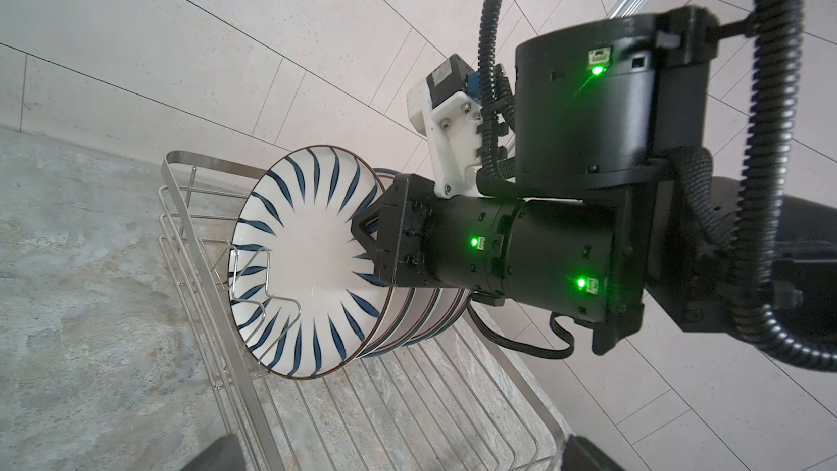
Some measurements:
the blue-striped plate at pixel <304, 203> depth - 13 inches
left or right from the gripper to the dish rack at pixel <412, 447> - right
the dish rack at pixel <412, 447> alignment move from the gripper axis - right by 1 inch, down by 10 inches
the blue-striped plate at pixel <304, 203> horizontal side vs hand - left
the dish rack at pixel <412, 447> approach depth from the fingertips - 8 inches
